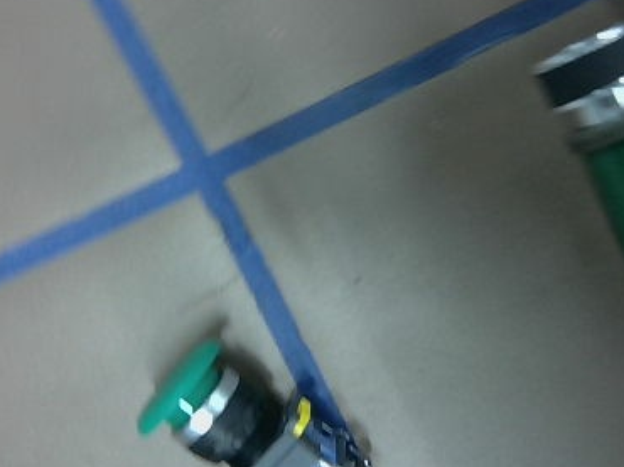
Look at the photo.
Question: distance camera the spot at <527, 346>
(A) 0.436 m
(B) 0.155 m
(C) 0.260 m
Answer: C

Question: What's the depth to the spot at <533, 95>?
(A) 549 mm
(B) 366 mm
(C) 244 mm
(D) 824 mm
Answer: C

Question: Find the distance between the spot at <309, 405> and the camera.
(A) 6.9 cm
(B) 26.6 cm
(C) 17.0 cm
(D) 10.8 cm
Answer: B

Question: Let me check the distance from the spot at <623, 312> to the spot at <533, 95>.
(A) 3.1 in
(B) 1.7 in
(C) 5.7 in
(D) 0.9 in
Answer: A

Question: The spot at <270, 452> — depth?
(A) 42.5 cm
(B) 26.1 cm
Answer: B

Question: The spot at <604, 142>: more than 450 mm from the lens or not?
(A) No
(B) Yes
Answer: A

